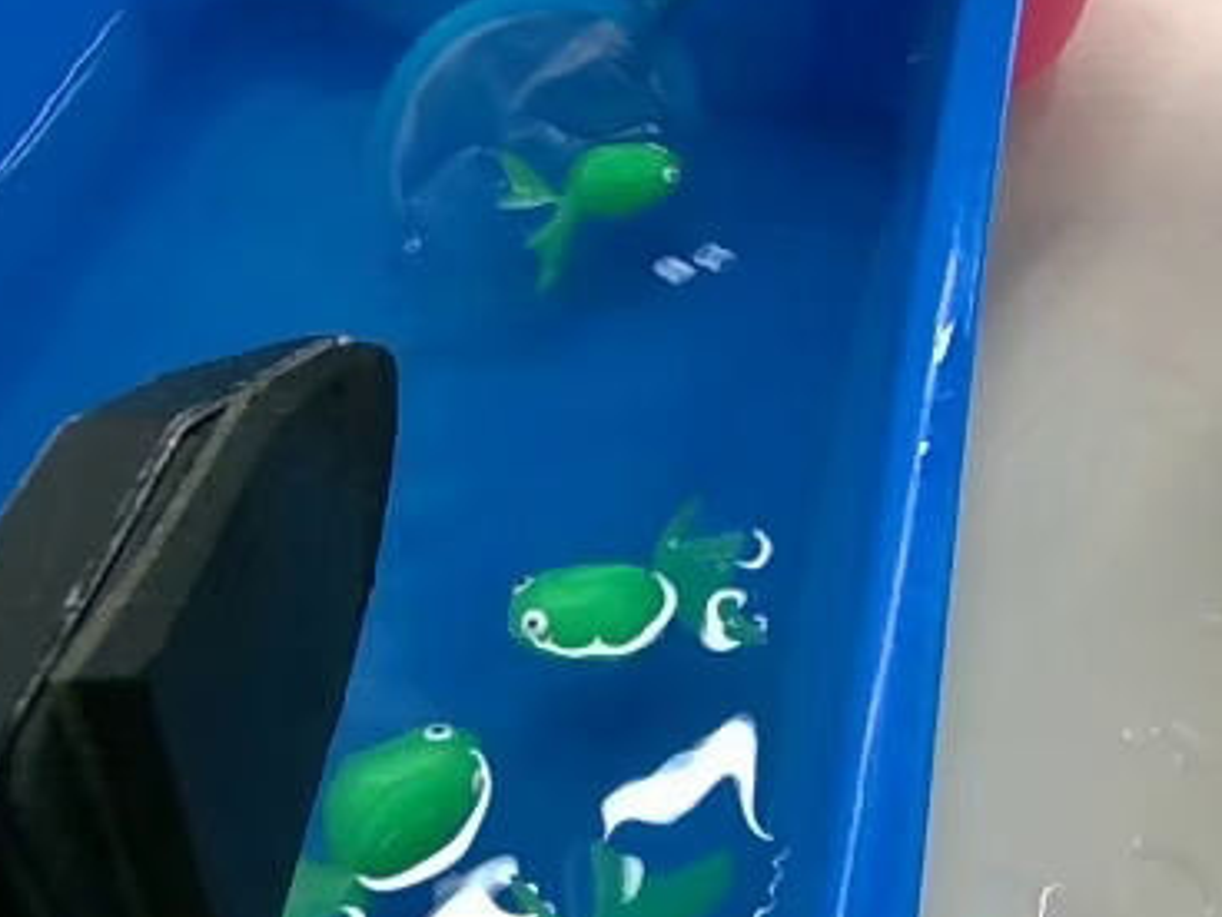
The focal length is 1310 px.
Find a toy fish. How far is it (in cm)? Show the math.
Pixel: (592, 609)
Endpoints: (517, 587), (732, 573)
Apparent size = √((732 - 517)² + (587 - 573)²) = 215 px
Real size ≈ 3.2 cm
Depth = focal length × real size / apparent size = 1310 × 3.2 / 215 = 19.5 cm
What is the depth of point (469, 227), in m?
0.235
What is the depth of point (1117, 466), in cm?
23.9
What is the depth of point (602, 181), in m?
0.238
